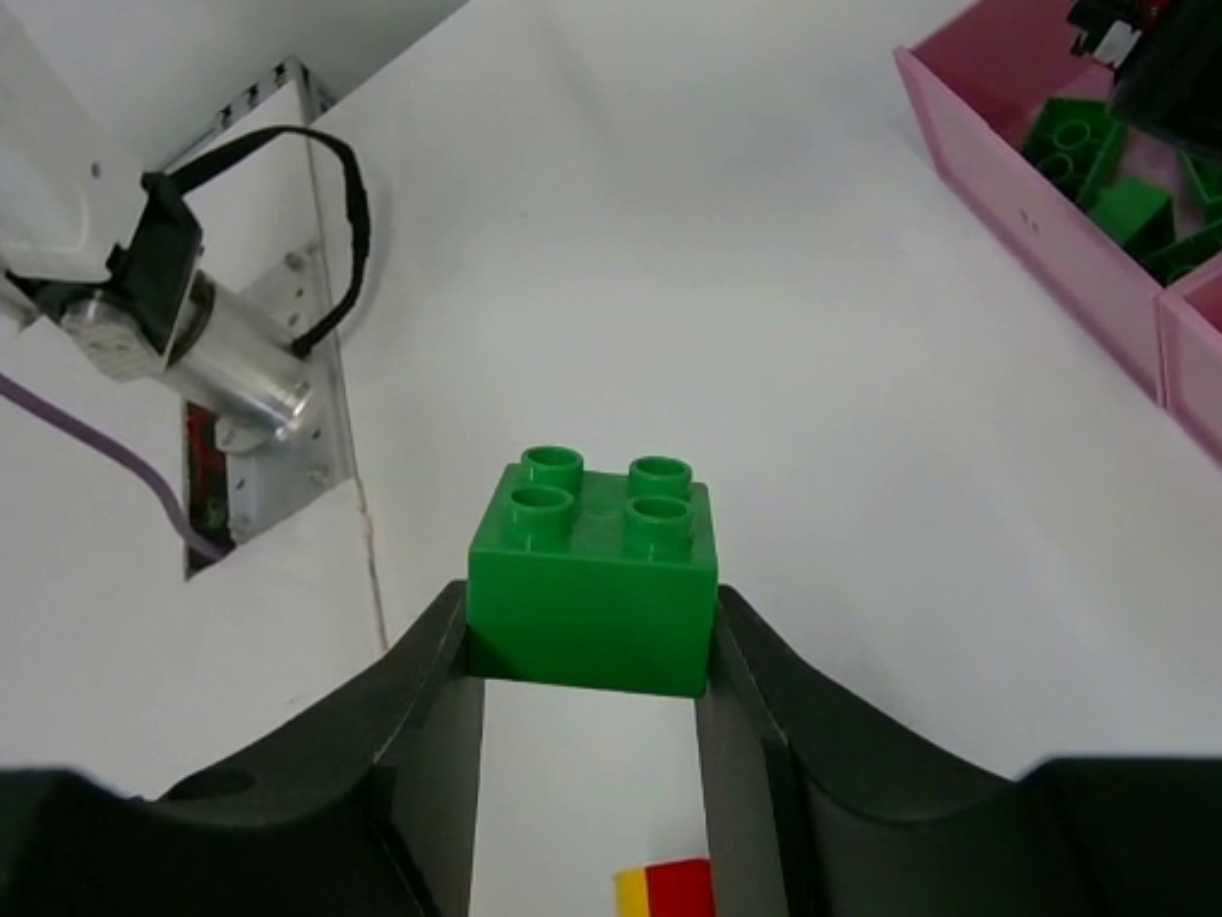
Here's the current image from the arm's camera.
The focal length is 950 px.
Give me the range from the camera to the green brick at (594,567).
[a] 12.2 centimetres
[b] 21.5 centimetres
[a] 12.2 centimetres
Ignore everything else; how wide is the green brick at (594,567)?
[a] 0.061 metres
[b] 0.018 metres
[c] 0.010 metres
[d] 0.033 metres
[d] 0.033 metres
